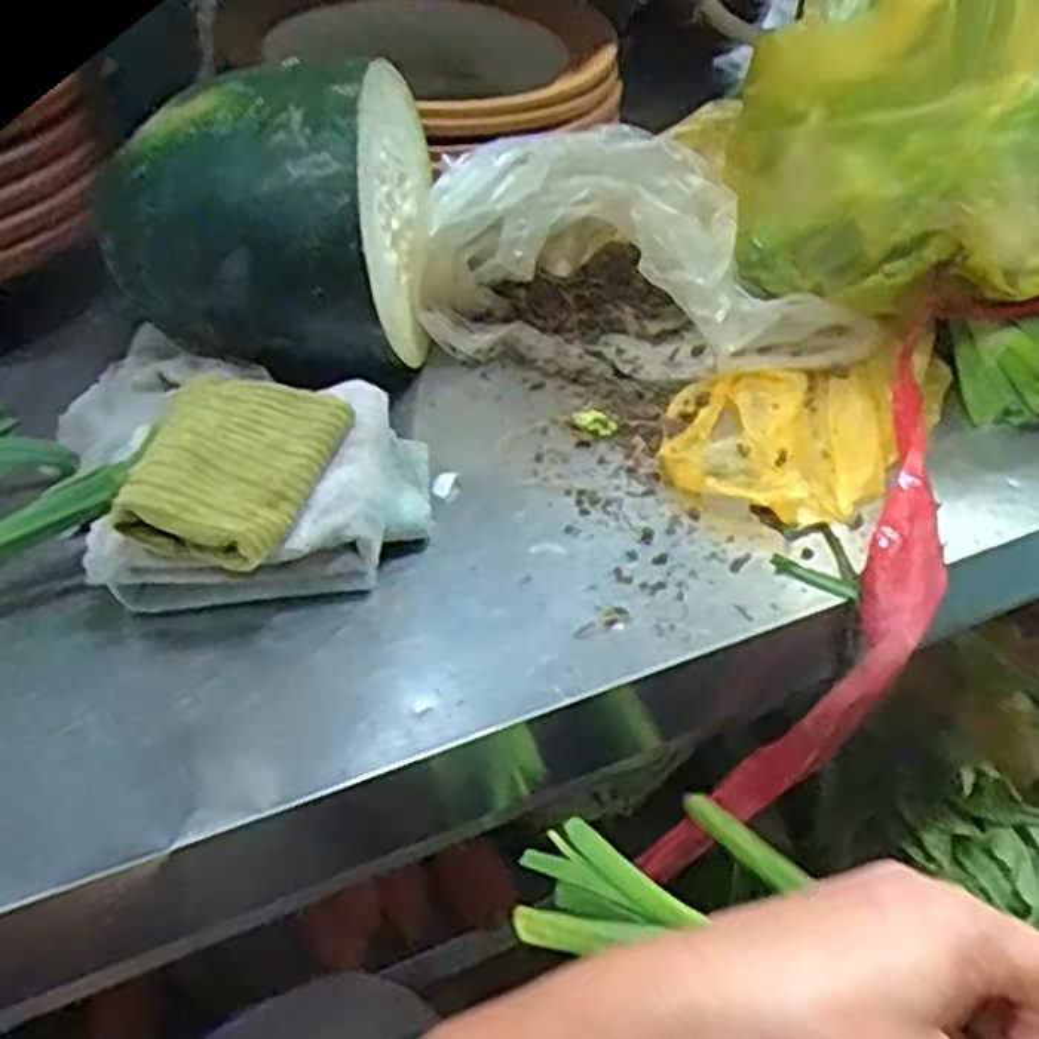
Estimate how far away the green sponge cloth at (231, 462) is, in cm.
49.4
